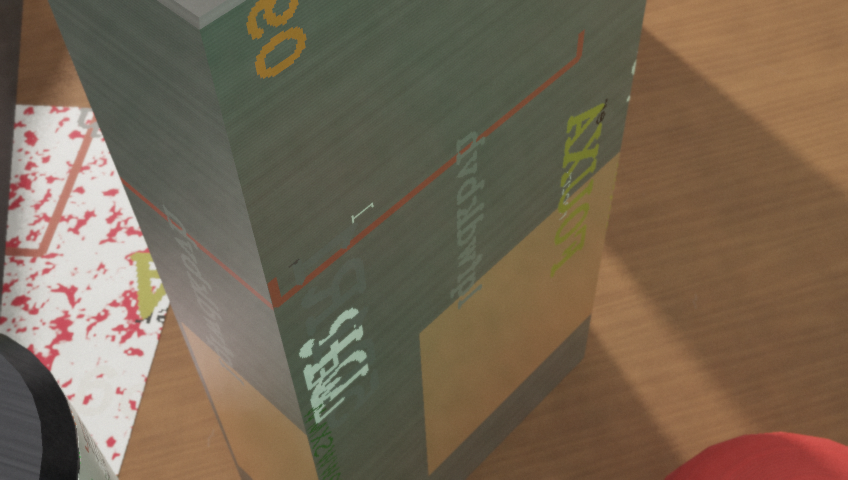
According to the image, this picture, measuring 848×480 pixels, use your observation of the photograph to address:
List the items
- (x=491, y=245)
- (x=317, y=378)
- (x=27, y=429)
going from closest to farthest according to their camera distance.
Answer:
1. (x=27, y=429)
2. (x=317, y=378)
3. (x=491, y=245)

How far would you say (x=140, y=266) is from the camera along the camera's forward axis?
32.5 cm

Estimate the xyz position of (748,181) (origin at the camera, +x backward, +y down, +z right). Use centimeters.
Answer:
(-34.0, -2.0, 10.9)

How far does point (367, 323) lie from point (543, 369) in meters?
0.10

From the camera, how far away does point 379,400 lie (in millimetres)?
204

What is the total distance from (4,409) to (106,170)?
20.7 centimetres

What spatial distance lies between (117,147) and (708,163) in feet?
0.77

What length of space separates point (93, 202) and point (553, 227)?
0.604ft

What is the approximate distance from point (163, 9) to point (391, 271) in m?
0.07

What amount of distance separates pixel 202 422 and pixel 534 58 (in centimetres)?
16.5

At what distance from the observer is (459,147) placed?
17.1 cm

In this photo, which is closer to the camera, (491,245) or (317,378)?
(317,378)

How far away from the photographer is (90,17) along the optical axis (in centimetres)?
13.4

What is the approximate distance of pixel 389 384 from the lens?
20.3cm

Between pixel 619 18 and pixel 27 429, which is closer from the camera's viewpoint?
pixel 27 429

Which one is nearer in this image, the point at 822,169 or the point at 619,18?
the point at 619,18

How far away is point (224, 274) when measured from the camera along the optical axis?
0.16 meters

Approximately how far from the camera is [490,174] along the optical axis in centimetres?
18.6

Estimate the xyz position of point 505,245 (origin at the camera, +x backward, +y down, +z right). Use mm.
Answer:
(-209, 1, 17)

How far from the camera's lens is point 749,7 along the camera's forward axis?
39.4 cm

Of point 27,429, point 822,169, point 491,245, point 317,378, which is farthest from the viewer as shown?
point 822,169

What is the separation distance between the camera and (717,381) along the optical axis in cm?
29.3

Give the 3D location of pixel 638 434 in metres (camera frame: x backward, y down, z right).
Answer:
(-0.284, 0.054, 0.060)
